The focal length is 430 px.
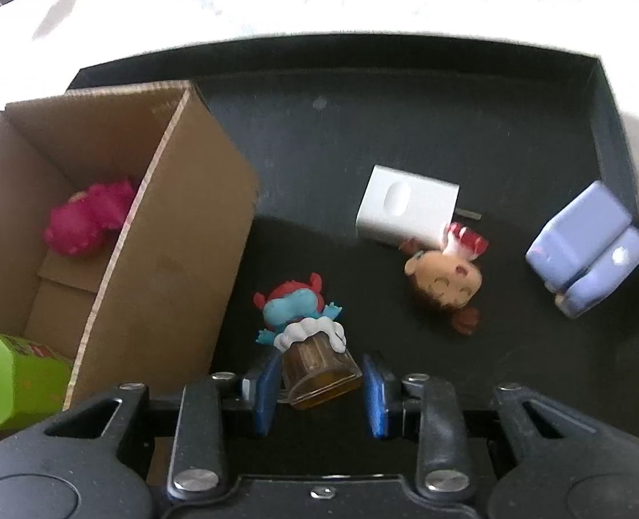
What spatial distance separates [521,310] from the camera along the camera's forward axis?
20.3 centimetres

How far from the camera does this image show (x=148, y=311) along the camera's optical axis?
5.96 inches

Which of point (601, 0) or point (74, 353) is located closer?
point (74, 353)

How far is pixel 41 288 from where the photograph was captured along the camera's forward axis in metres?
0.247

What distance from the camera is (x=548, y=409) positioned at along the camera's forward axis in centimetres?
7.8

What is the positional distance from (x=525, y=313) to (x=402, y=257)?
0.239 feet

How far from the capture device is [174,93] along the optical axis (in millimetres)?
171

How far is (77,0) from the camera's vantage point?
0.511 metres

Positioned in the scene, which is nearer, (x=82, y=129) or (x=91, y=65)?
(x=82, y=129)

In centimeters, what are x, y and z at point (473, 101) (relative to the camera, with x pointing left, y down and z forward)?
(-10.3, -10.6, 25.9)

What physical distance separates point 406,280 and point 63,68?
18.63 inches

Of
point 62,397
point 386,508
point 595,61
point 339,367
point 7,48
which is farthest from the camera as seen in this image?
point 7,48

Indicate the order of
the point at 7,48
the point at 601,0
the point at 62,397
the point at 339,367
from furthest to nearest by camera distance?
the point at 7,48, the point at 601,0, the point at 62,397, the point at 339,367

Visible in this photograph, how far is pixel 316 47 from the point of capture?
0.901 ft

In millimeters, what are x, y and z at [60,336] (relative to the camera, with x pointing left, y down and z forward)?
(165, 49, 232)

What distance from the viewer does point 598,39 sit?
0.899ft

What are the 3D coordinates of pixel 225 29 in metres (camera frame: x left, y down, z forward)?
(0.092, -0.223, 0.362)

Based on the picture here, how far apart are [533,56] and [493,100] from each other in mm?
44

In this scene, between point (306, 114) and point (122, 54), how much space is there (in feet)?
0.838

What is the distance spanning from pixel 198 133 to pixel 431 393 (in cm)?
13.6

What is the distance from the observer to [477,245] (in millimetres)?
190

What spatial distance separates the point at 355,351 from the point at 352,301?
27 millimetres

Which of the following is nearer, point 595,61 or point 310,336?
point 310,336
